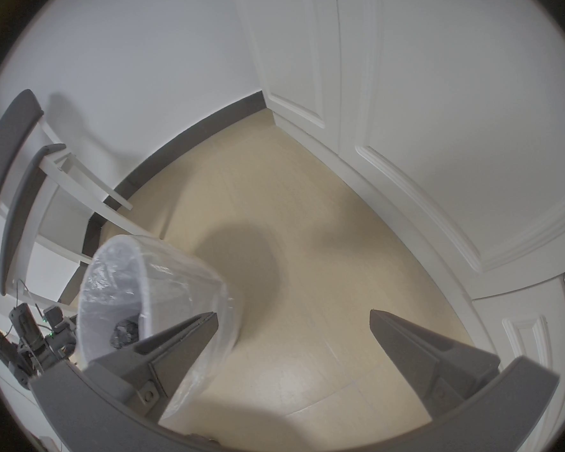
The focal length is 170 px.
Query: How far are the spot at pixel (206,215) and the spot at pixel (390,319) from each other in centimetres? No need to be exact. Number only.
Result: 50
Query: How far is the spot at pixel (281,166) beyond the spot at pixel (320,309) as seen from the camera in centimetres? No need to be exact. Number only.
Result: 20
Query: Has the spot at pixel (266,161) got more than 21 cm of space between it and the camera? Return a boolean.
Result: True
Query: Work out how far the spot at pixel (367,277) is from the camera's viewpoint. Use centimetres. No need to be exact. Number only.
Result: 31
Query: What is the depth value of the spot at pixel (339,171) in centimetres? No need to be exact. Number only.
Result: 41
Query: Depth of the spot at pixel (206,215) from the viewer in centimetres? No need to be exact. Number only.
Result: 48
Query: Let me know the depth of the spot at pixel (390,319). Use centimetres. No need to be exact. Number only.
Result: 7
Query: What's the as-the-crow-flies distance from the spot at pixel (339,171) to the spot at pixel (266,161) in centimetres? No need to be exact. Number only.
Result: 24
